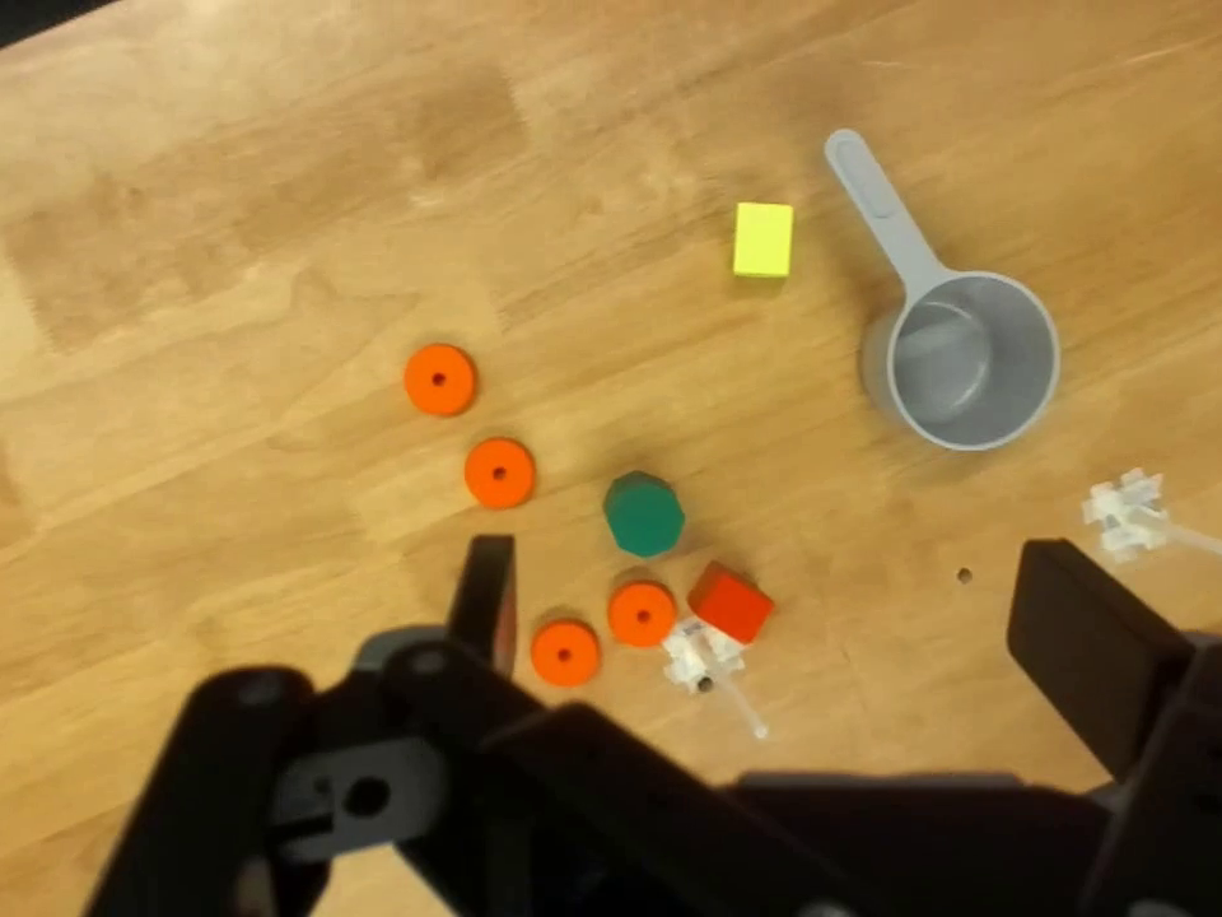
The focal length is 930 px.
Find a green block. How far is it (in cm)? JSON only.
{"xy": [643, 516], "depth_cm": 47.1}
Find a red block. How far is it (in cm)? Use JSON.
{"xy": [733, 604], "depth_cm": 48.6}
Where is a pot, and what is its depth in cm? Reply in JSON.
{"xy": [1011, 363], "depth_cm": 49.0}
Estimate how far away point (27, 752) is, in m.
0.509
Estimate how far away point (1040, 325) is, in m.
0.459
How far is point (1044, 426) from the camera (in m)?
0.520
